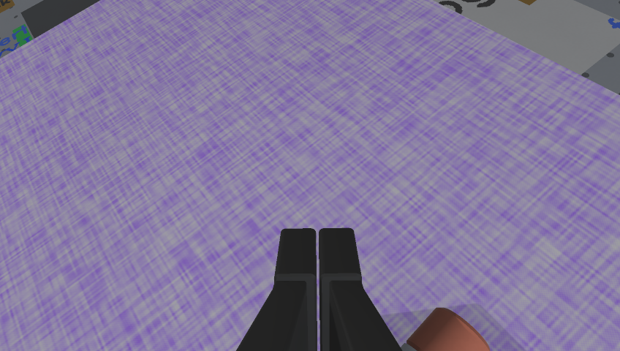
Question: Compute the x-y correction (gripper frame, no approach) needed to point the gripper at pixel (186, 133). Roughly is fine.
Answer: 5 cm left and 2 cm up.

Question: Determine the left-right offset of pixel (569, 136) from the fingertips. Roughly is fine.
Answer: 8 cm right.

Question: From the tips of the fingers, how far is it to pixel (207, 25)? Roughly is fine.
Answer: 15 cm.

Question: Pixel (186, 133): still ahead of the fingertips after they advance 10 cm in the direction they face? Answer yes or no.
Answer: No.

